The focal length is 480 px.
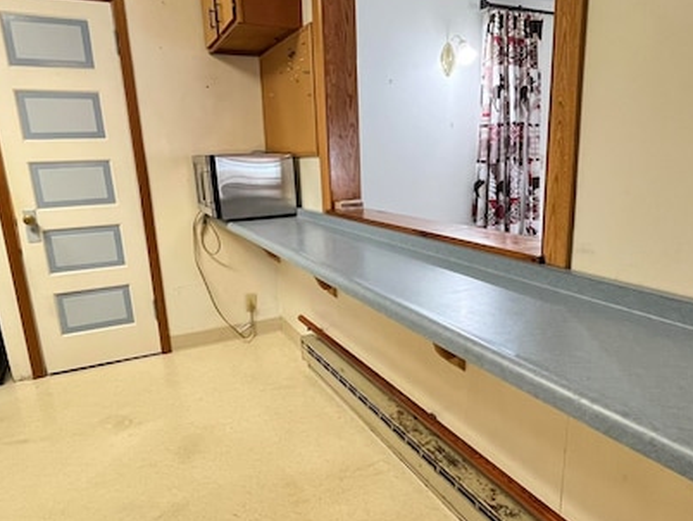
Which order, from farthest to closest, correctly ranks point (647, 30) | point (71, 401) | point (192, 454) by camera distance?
point (71, 401), point (192, 454), point (647, 30)

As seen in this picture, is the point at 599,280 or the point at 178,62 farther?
the point at 178,62

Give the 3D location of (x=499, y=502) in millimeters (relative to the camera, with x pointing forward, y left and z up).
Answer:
(1348, -451, -712)

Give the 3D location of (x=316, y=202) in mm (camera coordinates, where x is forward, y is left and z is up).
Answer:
(2560, 147, 297)

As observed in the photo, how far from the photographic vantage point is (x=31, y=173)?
2674 millimetres

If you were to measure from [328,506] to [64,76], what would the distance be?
8.13ft

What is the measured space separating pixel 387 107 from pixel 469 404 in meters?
2.47

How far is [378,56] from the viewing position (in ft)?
11.1

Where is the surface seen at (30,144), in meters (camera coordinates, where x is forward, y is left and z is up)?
(2.64, 1.61, 0.59)

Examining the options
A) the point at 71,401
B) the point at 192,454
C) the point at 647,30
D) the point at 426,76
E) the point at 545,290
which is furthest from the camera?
the point at 426,76

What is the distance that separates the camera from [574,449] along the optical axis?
1.16 metres

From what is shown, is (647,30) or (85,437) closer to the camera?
(647,30)

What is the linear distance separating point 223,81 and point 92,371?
1.85 m

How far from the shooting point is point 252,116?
3046 mm

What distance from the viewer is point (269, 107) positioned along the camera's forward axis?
2.96 meters

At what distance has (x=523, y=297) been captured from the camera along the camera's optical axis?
1.08m

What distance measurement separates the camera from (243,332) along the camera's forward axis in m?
3.27

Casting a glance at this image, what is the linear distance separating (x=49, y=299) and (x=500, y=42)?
343cm

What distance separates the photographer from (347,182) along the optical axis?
7.87ft

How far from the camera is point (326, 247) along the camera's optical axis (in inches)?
71.2

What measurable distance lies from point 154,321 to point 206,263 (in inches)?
18.5

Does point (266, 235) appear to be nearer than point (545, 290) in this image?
No

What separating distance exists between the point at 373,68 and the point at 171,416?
2.53m
